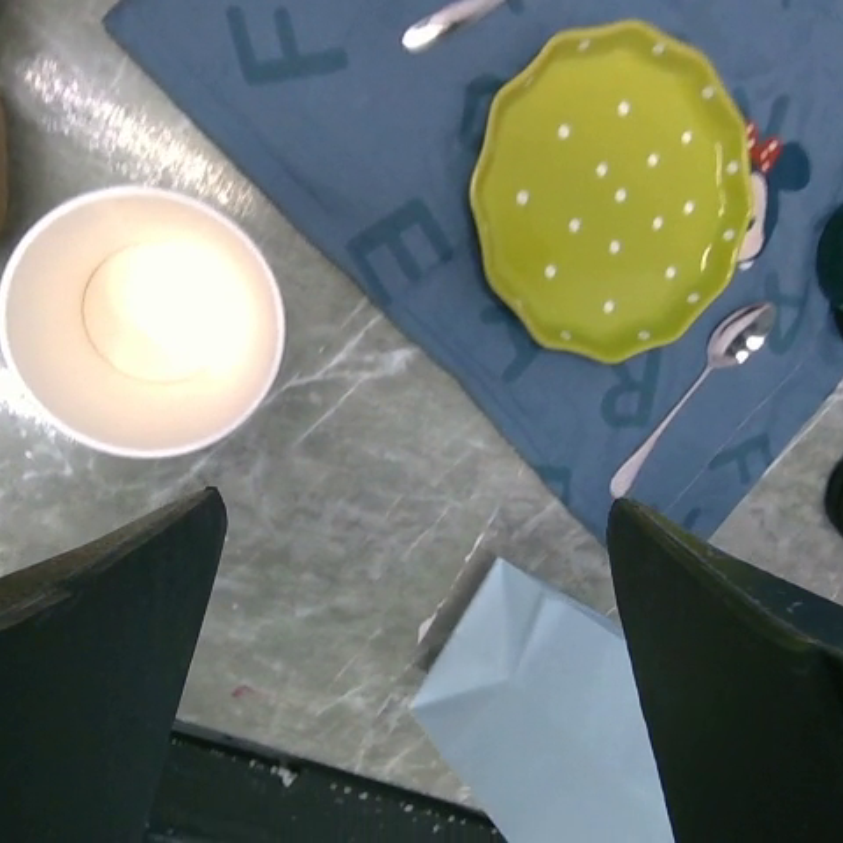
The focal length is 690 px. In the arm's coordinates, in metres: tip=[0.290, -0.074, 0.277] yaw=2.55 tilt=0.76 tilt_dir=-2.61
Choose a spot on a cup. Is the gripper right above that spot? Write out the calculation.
Cup: pixel (144, 329)
Spot straight below the gripper: (259, 364)
Offset right in the image ≈ -0.057 m
Offset up in the image ≈ 0.026 m
Image right, in the arm's axes = (cos(yaw), sin(yaw)) = (cos(2.55), sin(2.55)) = (-0.830, 0.558)
Image up, in the arm's axes = (-sin(yaw), cos(yaw)) = (-0.558, -0.830)
Move = offset right · image right + offset up · image up = -0.057 · (-0.830, 0.558) + 0.026 · (-0.558, -0.830) = (0.033, -0.053) m
Goal = tip + move = (0.290, -0.074) + (0.033, -0.053) = (0.323, -0.127) m
Length of the move = √(0.033² + (-0.053)²) = 0.062 m
Lined up (within 0.02 m)? 0.062 ≥ 0.02, so no
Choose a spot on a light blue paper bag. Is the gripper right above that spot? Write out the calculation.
Light blue paper bag: pixel (525, 703)
Spot straight below the gripper: (259, 364)
Offset right in the image ≈ 0.125 m
Offset up in the image ≈ -0.187 m
Image right, in the arm's axes = (cos(yaw), sin(yaw)) = (cos(2.55), sin(2.55)) = (-0.830, 0.558)
Image up, in the arm's axes = (-sin(yaw), cos(yaw)) = (-0.558, -0.830)
Move = offset right · image right + offset up · image up = 0.125 · (-0.830, 0.558) + (-0.187) · (-0.558, -0.830) = (0.001, 0.225) m
Goal = tip + move = (0.290, -0.074) + (0.001, 0.225) = (0.291, 0.151) m
Length of the move = √(0.001² + 0.225²) = 0.225 m
Lined up (within 0.02 m)? 0.225 ≥ 0.02, so no
